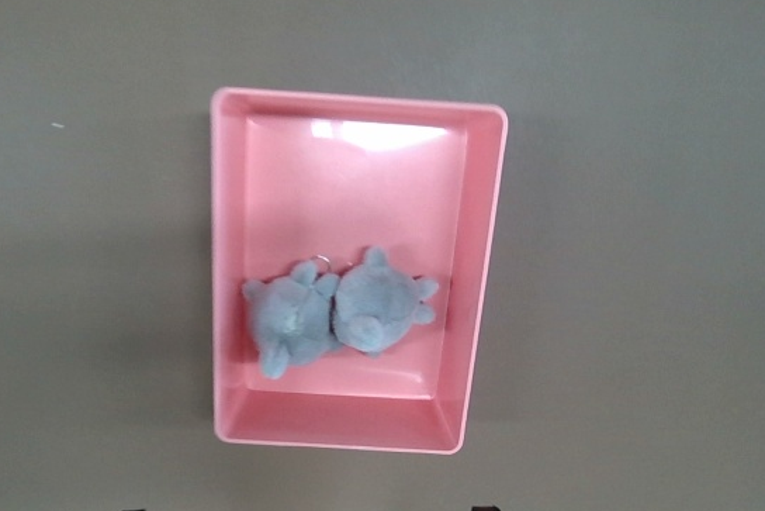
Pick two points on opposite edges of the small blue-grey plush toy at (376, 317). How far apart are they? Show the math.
True size ≈ 8.7 cm
Endpoints: (357, 350), (402, 273)
Size in the image = √((402 - 357)² + (350 - 273)²) = 89 px
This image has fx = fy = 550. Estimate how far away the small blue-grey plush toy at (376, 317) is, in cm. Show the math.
Distance = focal length · true size / size in the image = 550 · 8.7 / 89 = 53.8 cm
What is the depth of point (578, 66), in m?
0.515
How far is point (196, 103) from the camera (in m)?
0.527
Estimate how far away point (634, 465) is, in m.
0.649
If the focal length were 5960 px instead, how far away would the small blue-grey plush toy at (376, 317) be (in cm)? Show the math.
Distance = focal length · true size / size in the image = 5960 · 8.7 / 89 = 582.6 cm
